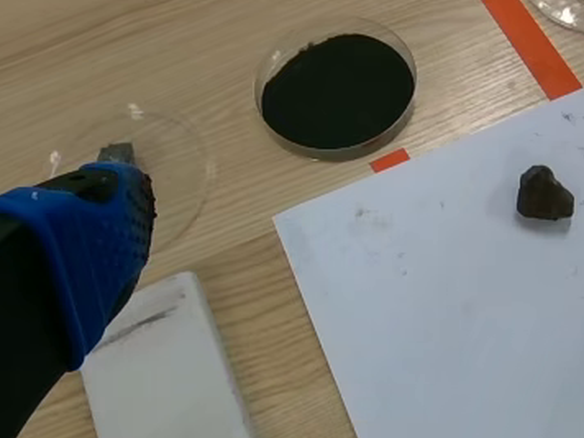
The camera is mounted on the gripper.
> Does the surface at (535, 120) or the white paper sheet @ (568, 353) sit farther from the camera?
the surface at (535, 120)
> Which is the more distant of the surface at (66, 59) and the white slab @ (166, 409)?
the surface at (66, 59)
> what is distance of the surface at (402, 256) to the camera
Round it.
0.31 m
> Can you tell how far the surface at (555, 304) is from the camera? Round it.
0.28 m
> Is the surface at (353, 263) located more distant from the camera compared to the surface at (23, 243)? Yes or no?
yes
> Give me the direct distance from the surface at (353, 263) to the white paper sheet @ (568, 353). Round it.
0.11 m
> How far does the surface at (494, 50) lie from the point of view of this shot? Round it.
0.35 m
